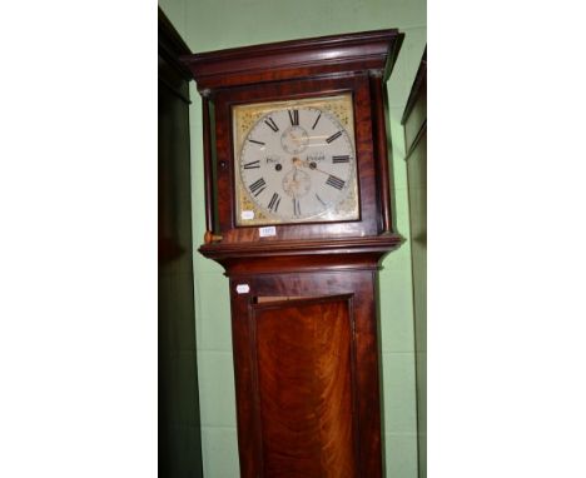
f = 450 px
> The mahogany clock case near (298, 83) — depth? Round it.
1.14m.
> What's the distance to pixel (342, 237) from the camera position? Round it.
1.10m.
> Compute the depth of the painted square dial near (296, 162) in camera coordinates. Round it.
1.15m.
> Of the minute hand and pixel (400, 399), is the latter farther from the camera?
Yes.
